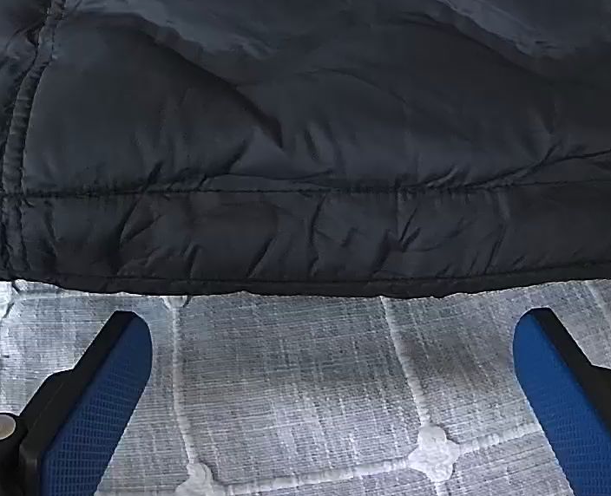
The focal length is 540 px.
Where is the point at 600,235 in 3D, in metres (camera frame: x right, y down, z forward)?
(0.085, -0.001, 0.140)

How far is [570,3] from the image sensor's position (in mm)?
150

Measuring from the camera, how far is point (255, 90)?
5.53 inches

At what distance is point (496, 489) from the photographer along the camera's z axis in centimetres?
14.2

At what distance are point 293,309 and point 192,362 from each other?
3.8 centimetres

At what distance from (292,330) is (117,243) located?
6.3 cm

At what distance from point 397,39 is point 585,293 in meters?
0.11

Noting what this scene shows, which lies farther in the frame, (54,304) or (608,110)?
(54,304)

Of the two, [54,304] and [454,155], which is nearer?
[454,155]

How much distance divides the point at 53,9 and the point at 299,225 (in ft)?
0.36

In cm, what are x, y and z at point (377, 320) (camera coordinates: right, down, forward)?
(2.3, 2.4, 17.1)

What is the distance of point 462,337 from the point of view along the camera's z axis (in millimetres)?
165

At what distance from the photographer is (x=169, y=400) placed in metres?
0.16

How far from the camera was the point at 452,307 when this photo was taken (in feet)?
0.56

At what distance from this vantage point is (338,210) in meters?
0.14

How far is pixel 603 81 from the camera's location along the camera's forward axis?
0.14m

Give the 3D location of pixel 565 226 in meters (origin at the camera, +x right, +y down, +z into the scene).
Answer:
(0.073, -0.004, 0.140)

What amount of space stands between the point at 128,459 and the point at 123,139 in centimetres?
9.7

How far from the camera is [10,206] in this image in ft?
0.46

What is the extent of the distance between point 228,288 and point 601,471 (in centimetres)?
10.6
